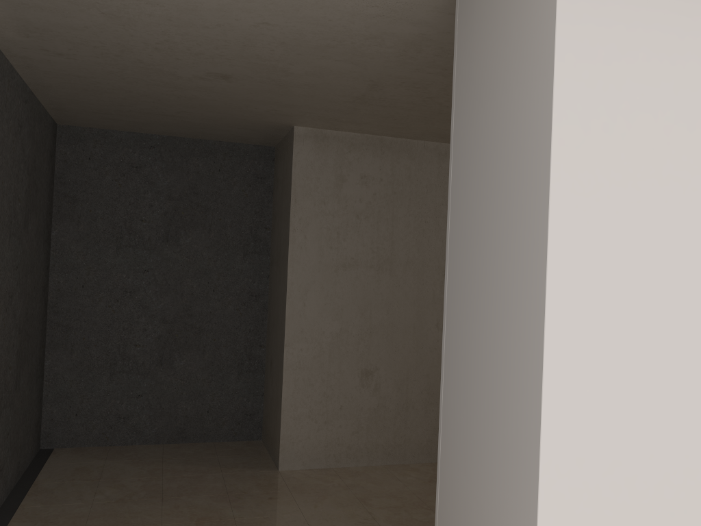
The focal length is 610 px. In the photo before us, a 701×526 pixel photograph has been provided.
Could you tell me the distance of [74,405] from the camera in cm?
472

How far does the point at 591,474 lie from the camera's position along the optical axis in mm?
1615

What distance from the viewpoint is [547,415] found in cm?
158

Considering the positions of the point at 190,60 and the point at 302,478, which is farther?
the point at 302,478

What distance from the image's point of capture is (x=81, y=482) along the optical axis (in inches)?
156

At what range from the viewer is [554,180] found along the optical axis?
1.59 metres

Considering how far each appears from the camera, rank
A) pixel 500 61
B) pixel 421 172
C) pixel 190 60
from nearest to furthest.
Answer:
pixel 500 61
pixel 190 60
pixel 421 172

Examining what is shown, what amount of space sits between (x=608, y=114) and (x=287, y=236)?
10.1 feet

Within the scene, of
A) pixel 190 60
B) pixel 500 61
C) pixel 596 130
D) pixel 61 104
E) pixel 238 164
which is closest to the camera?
pixel 596 130

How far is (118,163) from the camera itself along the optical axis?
4821 mm

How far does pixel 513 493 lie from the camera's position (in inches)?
66.0

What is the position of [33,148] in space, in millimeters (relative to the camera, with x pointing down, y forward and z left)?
(-736, 3920, 2049)

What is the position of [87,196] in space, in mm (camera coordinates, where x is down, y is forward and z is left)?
(-523, 4755, 2056)

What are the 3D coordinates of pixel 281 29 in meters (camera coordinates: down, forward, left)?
(-1.03, 2.67, 0.30)

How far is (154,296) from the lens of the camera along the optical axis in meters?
4.89

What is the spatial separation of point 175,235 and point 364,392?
1.98 metres

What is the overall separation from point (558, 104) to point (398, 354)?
3.26 metres

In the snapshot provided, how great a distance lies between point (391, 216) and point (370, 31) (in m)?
2.11

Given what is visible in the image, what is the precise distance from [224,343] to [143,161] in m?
1.61

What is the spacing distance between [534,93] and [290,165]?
2.98 metres

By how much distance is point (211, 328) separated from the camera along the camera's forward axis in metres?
5.03

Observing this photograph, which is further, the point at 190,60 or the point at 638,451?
the point at 190,60

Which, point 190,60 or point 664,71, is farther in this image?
point 190,60
